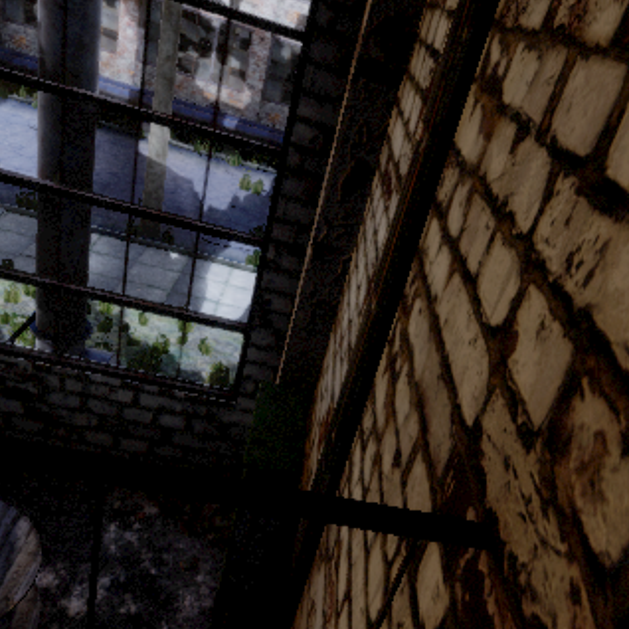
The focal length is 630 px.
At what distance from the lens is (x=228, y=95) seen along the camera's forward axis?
2532cm

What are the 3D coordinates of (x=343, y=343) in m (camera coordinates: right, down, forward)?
(0.26, 0.25, 5.25)

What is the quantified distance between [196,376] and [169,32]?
7517 millimetres

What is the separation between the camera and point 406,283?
3140 millimetres

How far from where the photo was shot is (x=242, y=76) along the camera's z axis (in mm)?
33281

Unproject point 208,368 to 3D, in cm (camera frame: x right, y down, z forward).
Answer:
(-185, 104, 1175)

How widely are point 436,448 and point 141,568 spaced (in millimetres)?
6091

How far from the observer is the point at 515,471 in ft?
4.41

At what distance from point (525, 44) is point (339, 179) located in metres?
3.79

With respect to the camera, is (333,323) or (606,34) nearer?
(606,34)

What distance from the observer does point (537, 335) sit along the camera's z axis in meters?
1.42

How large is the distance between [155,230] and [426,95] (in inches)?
516

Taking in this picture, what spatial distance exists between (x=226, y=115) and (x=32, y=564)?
69.7ft

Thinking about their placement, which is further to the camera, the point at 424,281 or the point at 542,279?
the point at 424,281

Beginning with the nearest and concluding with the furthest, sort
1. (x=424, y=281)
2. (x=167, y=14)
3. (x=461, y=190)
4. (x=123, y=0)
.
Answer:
(x=461, y=190), (x=424, y=281), (x=167, y=14), (x=123, y=0)

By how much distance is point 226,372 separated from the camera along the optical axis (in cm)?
1136

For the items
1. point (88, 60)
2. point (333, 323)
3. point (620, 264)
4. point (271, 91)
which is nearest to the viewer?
point (620, 264)

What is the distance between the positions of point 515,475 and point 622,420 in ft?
1.32

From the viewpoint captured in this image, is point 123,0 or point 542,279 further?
point 123,0

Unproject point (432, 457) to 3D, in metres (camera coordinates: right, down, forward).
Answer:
(0.39, 0.47, 2.00)

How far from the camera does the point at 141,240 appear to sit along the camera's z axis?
15.8 metres

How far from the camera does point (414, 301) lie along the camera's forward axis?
9.36 feet

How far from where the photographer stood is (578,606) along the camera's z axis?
0.96 m
